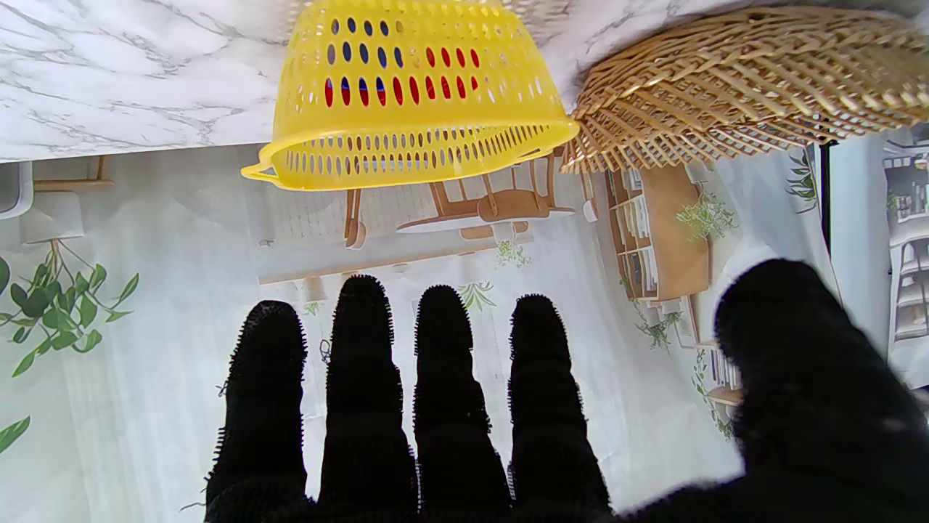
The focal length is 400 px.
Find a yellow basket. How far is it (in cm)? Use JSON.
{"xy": [421, 100], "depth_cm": 16.3}
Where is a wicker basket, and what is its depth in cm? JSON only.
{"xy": [759, 80], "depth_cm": 23.1}
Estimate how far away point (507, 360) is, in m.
0.732
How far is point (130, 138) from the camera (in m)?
0.328
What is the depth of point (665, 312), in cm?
100.9
